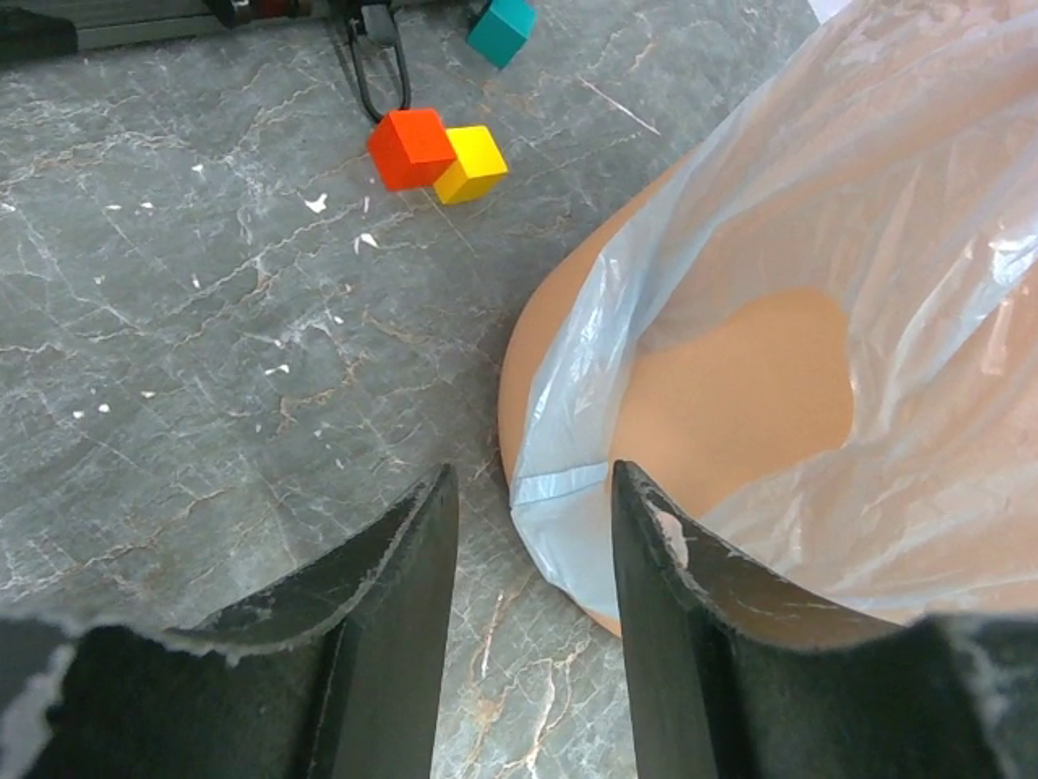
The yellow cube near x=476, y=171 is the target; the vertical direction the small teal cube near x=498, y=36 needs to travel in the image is down.
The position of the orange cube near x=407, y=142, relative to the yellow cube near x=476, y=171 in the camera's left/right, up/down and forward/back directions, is 0.028 m left, 0.007 m up and 0.017 m back.
